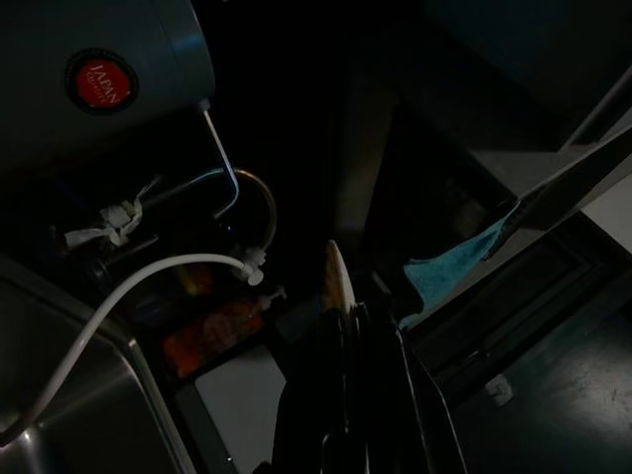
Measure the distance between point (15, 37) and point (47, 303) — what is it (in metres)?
0.349

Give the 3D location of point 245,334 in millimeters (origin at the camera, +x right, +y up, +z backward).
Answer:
(-147, -202, -818)

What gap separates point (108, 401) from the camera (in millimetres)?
630

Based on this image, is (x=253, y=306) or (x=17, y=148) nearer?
(x=17, y=148)

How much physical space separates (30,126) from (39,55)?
0.166 feet

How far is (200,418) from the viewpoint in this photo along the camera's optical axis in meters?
0.797

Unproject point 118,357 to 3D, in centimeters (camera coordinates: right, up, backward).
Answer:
(-32.1, -19.7, -63.8)

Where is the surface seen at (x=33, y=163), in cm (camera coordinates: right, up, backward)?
(-21.9, 5.6, -30.5)

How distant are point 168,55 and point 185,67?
1.6 centimetres

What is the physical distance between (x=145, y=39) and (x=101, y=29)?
0.094 feet

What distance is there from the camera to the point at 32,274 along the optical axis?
1.500 feet

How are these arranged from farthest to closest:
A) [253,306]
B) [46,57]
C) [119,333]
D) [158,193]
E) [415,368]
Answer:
1. [253,306]
2. [119,333]
3. [158,193]
4. [46,57]
5. [415,368]

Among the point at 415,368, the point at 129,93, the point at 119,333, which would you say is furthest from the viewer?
the point at 119,333

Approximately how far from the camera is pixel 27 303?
1.515 feet

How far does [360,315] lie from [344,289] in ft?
0.042

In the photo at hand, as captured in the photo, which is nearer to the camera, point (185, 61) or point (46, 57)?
point (46, 57)

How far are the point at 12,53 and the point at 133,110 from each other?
80mm

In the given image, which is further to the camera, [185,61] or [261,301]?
[261,301]

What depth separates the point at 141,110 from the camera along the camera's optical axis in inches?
12.51

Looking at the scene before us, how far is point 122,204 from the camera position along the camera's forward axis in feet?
1.695

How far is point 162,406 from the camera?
66.6cm

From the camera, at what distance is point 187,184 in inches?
21.42

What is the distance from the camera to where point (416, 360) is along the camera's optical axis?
0.295ft
